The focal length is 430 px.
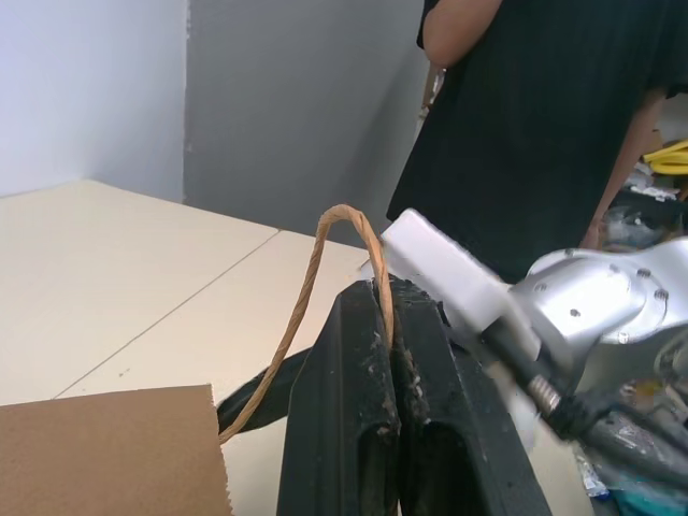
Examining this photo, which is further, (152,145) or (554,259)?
(152,145)

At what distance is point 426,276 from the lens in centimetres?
11.0

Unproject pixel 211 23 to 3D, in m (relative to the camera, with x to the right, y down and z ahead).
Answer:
(-0.271, -0.484, 0.857)

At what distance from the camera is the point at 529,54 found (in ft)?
2.17

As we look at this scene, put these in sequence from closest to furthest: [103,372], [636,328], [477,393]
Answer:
1. [477,393]
2. [636,328]
3. [103,372]

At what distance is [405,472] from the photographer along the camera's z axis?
2.40 inches

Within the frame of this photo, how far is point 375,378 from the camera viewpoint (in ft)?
0.20

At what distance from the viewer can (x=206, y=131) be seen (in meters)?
0.93

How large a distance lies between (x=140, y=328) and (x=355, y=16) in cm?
73.2

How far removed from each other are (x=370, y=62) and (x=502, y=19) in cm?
28.7

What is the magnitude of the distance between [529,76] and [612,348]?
0.63 metres

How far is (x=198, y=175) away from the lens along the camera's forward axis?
38.22 inches

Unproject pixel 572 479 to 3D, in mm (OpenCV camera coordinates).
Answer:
(173, 167, 320)

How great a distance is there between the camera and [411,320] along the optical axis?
7.1 centimetres

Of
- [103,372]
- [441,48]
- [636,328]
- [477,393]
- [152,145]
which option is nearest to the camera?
[477,393]

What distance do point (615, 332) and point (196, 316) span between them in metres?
0.37

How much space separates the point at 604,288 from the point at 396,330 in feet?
0.51

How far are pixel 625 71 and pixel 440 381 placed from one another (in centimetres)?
81.5

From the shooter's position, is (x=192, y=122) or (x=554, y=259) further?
(x=192, y=122)

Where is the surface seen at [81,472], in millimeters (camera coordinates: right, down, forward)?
(-60, 49, 97)

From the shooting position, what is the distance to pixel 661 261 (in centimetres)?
19.4

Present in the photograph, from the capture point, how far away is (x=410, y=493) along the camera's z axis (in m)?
0.06

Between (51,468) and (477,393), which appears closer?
(477,393)
